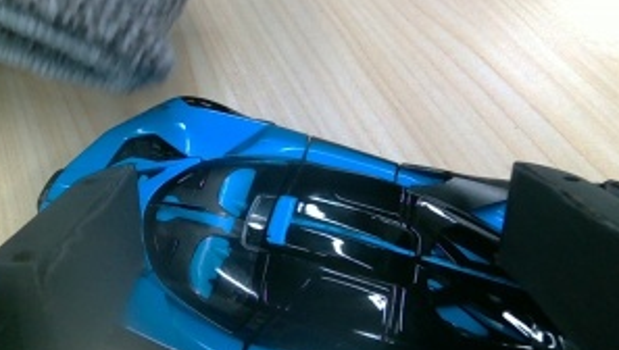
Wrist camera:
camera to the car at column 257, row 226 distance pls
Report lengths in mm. That's 99mm.
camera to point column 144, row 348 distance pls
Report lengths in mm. That's 93mm.
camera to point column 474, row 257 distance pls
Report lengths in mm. That's 102mm.
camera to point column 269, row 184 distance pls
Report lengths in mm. That's 112mm.
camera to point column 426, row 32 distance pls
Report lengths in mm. That's 186mm.
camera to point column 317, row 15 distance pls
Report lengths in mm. That's 185mm.
